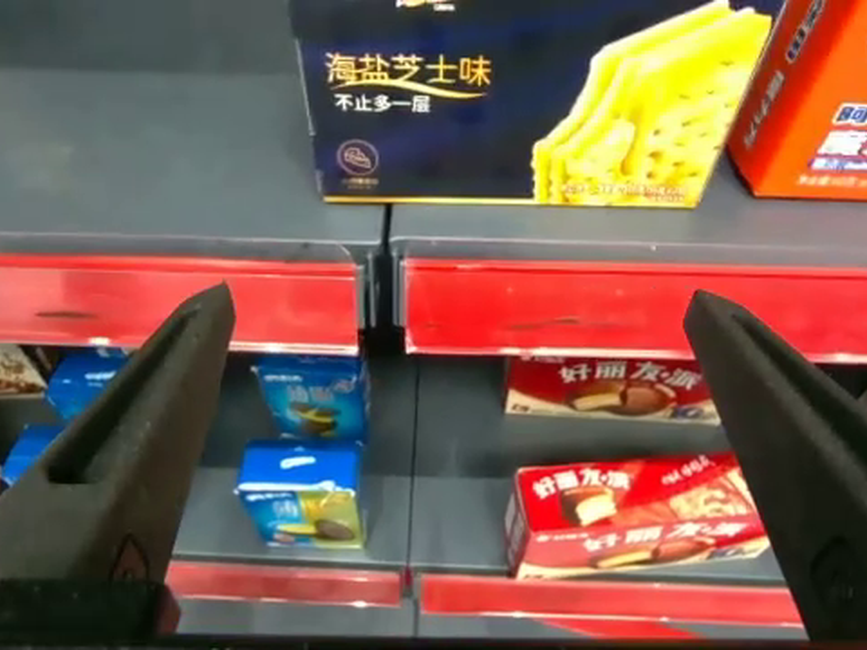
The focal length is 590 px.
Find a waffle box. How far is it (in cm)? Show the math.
Position in the image: (542, 102)
Endpoints: (307, 103), (737, 103)
Apparent span = 737 - 307 = 430 px
Real span ≈ 15.6 cm
Distance from the camera = focal length * real span / apparent span = 590 * 15.6 / 430 = 21.4 cm
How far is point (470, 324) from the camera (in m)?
0.239
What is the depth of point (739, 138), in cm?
25.2
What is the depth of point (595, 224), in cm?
24.1
